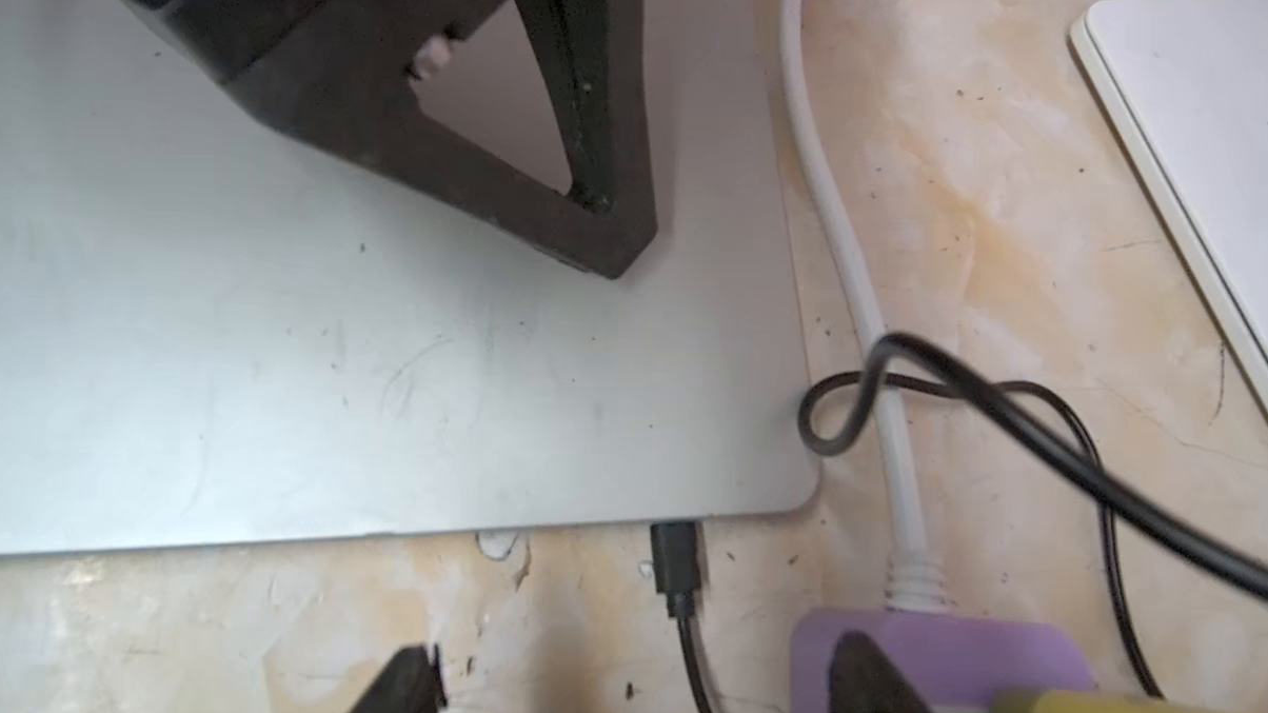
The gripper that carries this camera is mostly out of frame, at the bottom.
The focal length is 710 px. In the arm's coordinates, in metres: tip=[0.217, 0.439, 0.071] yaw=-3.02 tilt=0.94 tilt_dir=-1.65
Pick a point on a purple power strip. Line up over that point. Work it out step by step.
Purple power strip: at (986, 658)
Spot straight below the gripper: (558, 690)
Error right in the image: about 0.075 m
Error up in the image: about 0.006 m
Image right, in the arm's axes = (cos(yaw), sin(yaw)) = (cos(-3.02), sin(-3.02)) = (-0.993, -0.121)
Image up, in the arm's axes = (-sin(yaw), cos(yaw)) = (0.121, -0.993)
Move = error right * image right + error up * image up = 0.075 * (-0.993, -0.121) + 0.006 * (0.121, -0.993) = (-0.074, -0.015) m
Target = tip + move = (0.217, 0.439) + (-0.074, -0.015) = (0.143, 0.424) m
Distance to move = sqrt((-0.074)^2 + (-0.015)^2) = 0.076 m
Lined up before moving (within 0.02 m)? 0.076 >= 0.02, so no
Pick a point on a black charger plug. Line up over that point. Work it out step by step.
Black charger plug: at (675, 559)
Spot straight below the gripper: (558, 690)
Error right in the image: about 0.021 m
Error up in the image: about 0.024 m
Image right, in the arm's axes = (cos(yaw), sin(yaw)) = (cos(-3.02), sin(-3.02)) = (-0.993, -0.121)
Image up, in the arm's axes = (-sin(yaw), cos(yaw)) = (0.121, -0.993)
Move = error right * image right + error up * image up = 0.021 * (-0.993, -0.121) + 0.024 * (0.121, -0.993) = (-0.018, -0.026) m
Target = tip + move = (0.217, 0.439) + (-0.018, -0.026) = (0.199, 0.413) m
Distance to move = sqrt((-0.018)^2 + (-0.026)^2) = 0.032 m
Lined up before moving (within 0.02 m)? 0.032 >= 0.02, so no
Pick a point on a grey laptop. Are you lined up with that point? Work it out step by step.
Grey laptop: at (100, 356)
Spot straight below the gripper: (558, 690)
Error right in the image: about -0.092 m
Error up in the image: about 0.053 m
Image right, in the arm's axes = (cos(yaw), sin(yaw)) = (cos(-3.02), sin(-3.02)) = (-0.993, -0.121)
Image up, in the arm's axes = (-sin(yaw), cos(yaw)) = (0.121, -0.993)
Move = error right * image right + error up * image up = -0.092 * (-0.993, -0.121) + 0.053 * (0.121, -0.993) = (0.098, -0.041) m
Target = tip + move = (0.217, 0.439) + (0.098, -0.041) = (0.315, 0.398) m
Distance to move = sqrt(0.098^2 + (-0.041)^2) = 0.106 m
Lined up (within 0.02 m)? 0.106 >= 0.02, so no
